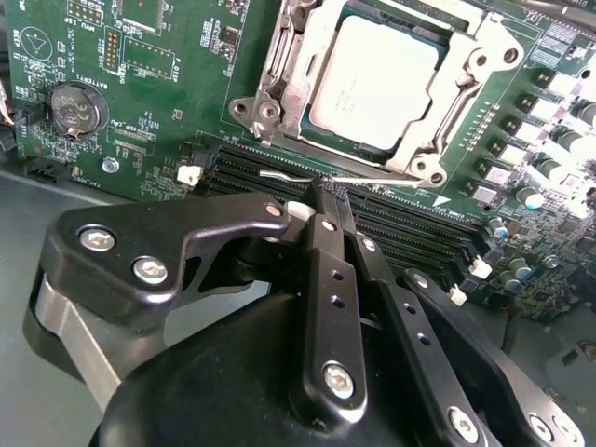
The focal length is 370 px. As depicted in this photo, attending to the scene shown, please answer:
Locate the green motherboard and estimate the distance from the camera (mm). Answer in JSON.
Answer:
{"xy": [159, 112], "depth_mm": 161}

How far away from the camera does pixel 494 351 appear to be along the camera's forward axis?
0.099 metres

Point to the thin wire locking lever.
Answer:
(280, 175)

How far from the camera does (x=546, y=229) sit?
0.604 feet

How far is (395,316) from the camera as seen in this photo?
91 mm

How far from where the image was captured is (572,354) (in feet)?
0.578

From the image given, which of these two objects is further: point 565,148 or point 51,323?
point 565,148

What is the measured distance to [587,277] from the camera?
191 mm

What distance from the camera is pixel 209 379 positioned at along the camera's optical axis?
0.062m

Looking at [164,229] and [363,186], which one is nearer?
[164,229]

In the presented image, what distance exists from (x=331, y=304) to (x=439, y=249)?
0.415ft

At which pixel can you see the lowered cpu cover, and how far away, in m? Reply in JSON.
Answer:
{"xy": [284, 84], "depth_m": 0.147}

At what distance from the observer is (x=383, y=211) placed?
0.180m

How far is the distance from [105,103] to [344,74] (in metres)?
0.103

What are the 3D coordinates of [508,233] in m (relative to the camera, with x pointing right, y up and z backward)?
(0.106, -0.006, -0.184)

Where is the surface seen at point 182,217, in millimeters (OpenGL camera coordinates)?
(-28, 1, -92)

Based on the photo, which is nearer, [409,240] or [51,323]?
[51,323]

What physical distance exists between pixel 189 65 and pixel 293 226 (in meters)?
0.082

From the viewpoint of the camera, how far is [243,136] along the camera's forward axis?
0.540ft

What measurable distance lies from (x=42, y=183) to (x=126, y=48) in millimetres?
79
